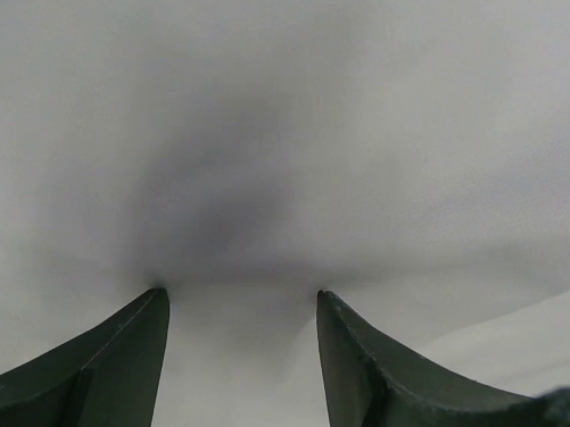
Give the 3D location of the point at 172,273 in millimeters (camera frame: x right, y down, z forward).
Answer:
(-39, 20, 150)

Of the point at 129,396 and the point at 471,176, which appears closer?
the point at 129,396

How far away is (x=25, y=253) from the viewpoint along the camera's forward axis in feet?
0.458

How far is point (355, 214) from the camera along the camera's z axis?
147mm

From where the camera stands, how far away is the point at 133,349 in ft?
0.340

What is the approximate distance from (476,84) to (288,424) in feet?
0.505

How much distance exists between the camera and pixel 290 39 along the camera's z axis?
120mm

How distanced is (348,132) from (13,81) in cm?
9.4

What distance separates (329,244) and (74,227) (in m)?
0.083

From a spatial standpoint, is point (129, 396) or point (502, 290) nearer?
point (129, 396)

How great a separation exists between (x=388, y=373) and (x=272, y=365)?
102 mm

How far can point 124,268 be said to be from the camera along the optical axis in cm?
14.7

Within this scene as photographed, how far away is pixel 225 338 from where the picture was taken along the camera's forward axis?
0.166 metres

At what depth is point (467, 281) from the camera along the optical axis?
0.545 feet

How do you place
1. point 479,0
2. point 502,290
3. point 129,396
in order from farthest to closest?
point 502,290, point 479,0, point 129,396

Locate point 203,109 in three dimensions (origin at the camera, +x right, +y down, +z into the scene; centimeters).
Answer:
(-2.3, -2.9, 12.6)

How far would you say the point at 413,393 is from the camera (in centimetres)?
6.7

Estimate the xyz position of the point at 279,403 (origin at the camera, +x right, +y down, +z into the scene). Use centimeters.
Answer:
(-0.3, 8.1, 18.6)

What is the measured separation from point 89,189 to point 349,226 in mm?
84

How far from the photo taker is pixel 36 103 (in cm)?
11.9

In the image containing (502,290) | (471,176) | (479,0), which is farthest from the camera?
(502,290)
